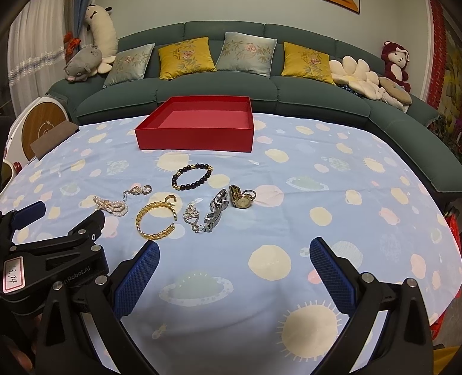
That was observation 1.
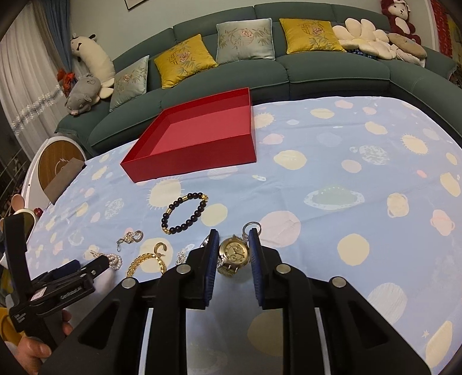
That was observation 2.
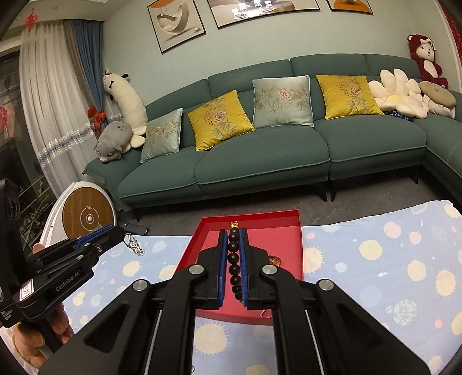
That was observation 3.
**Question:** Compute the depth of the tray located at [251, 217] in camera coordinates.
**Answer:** about 42.2 centimetres

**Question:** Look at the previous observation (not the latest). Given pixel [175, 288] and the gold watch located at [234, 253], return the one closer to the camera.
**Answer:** pixel [175, 288]

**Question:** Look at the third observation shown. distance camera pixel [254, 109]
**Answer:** about 122.0 centimetres

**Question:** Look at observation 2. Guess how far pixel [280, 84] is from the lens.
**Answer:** about 80.0 centimetres

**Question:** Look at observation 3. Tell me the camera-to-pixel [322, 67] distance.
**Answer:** about 107.4 centimetres

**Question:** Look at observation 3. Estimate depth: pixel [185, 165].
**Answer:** about 107.7 centimetres

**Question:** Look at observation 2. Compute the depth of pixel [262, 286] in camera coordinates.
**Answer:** about 7.1 centimetres

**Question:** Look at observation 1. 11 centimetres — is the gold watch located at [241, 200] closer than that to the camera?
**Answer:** no

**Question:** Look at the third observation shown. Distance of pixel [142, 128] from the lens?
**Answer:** about 153.5 centimetres

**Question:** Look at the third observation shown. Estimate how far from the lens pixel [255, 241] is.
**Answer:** about 40.5 centimetres

